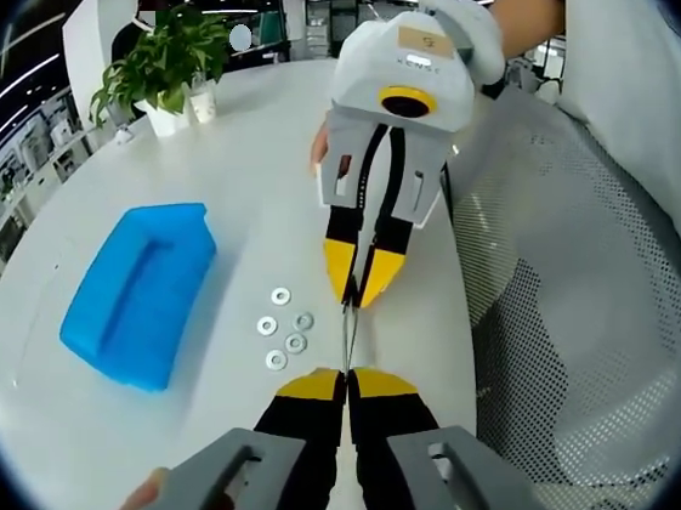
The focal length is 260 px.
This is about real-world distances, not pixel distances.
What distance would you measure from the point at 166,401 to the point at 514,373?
0.903ft

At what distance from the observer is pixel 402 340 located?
17.9 cm

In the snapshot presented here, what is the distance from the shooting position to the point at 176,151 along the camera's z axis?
431mm

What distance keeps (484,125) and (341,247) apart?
0.25 m

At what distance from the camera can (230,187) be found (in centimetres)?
31.5

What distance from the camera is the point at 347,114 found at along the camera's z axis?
14.0 centimetres

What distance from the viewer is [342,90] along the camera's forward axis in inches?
4.19

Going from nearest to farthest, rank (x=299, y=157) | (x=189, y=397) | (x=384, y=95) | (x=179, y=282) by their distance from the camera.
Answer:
(x=384, y=95) → (x=189, y=397) → (x=179, y=282) → (x=299, y=157)

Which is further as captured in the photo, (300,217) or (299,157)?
(299,157)

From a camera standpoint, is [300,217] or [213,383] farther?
[300,217]

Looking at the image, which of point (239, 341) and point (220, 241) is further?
point (220, 241)

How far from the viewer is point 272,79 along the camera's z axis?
871 millimetres

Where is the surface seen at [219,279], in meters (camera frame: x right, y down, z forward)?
(-0.112, 0.023, 0.218)

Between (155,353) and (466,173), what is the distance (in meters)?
0.37

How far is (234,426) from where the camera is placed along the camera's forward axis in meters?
0.14

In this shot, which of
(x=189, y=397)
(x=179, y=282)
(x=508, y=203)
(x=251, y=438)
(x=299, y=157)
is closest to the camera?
(x=251, y=438)

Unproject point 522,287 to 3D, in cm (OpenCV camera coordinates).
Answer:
(15.8, 2.8, 18.1)

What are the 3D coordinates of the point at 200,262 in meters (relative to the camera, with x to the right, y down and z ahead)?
(-0.129, 0.007, 0.212)

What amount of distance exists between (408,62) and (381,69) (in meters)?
0.01

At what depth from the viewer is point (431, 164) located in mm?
151

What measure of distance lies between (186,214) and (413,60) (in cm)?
22.6

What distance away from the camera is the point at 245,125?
47.4cm

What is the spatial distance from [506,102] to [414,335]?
0.28m
